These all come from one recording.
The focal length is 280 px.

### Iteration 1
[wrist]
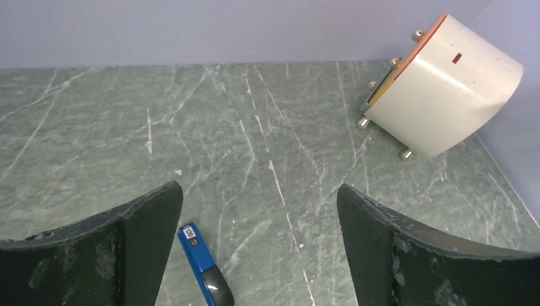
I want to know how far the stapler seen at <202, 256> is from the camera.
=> 404 millimeters.

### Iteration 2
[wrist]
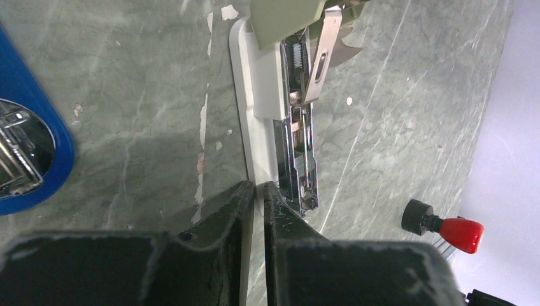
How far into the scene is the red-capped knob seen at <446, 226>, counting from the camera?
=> 310 millimeters.
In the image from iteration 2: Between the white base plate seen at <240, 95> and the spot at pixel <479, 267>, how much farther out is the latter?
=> 467 millimeters.
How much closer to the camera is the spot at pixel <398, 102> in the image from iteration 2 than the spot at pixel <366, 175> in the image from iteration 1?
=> 344 millimeters.
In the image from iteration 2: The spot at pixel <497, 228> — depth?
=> 567 millimeters.
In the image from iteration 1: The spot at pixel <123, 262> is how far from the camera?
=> 90 millimeters.
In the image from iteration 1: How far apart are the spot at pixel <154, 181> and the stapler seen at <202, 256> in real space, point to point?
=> 169 millimeters.
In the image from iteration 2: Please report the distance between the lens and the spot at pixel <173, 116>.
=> 115 millimeters.
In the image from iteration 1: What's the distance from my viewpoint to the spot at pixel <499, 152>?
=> 748 millimeters.
